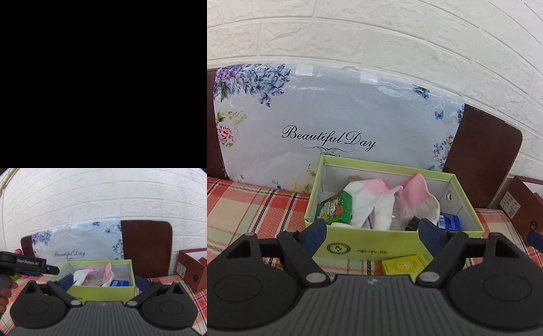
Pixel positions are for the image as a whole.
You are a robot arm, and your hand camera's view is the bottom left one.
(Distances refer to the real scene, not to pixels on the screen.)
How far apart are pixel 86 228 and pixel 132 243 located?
186 mm

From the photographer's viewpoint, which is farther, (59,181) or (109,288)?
(59,181)

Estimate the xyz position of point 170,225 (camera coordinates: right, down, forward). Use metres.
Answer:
(0.265, -0.104, 0.306)

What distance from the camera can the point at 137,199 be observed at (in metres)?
0.321

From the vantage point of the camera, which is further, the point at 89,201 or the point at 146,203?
the point at 89,201

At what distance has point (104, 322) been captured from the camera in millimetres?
40

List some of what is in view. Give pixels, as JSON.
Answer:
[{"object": "brown box", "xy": [193, 270]}]

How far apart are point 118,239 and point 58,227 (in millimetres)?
281

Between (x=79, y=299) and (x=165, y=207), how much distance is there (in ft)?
1.553

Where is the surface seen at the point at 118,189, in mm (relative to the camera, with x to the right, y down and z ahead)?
(60, -244, 321)

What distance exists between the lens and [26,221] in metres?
0.435

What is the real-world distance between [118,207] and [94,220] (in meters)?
0.112

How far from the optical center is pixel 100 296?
0.819ft

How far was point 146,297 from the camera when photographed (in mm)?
61

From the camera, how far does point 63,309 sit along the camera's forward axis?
0.047 meters

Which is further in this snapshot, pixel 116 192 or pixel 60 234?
pixel 60 234

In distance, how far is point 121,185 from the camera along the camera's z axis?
31.3 cm

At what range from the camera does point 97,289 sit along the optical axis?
9.47 inches
